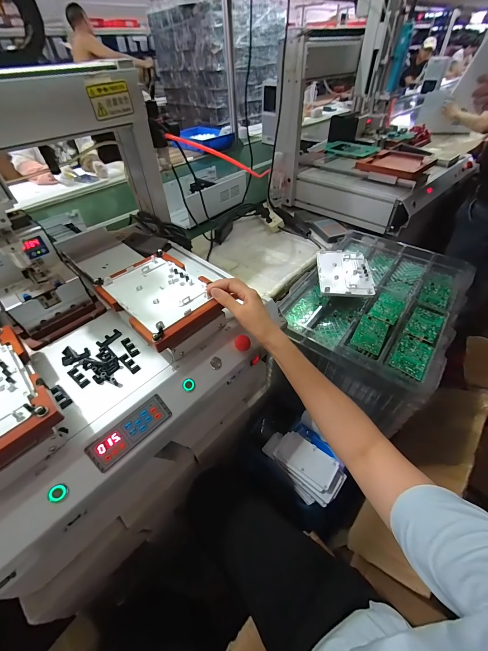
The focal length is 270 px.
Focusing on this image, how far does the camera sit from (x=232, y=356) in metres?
0.489

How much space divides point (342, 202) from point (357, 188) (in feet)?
0.245

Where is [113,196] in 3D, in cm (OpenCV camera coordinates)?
(-89.8, -88.5, 182.9)

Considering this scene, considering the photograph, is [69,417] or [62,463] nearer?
[62,463]

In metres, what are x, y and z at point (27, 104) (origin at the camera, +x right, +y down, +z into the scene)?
(-0.420, -0.428, 0.517)

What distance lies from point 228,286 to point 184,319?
0.313 feet

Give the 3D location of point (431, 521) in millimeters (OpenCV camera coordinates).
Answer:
(186, 194, 264)

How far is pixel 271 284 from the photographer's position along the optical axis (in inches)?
32.04

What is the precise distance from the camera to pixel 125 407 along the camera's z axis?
1.319 ft

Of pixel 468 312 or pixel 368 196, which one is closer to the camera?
pixel 368 196

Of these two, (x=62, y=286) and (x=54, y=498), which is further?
(x=62, y=286)

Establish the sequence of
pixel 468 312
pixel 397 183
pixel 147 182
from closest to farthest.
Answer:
1. pixel 147 182
2. pixel 397 183
3. pixel 468 312

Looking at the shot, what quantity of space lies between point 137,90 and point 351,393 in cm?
79.7

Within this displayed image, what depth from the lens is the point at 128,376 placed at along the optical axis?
43.5 centimetres

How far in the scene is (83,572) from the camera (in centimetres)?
58.3

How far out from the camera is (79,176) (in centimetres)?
148.8

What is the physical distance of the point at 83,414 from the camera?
0.395 metres

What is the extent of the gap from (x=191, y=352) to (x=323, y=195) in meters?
0.895

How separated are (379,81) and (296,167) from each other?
1.220 feet

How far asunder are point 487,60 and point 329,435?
44.31 inches

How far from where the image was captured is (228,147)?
1.822 m

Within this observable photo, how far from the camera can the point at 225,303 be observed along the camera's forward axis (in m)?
0.453

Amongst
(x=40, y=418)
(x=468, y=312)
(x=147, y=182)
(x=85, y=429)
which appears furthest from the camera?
(x=468, y=312)
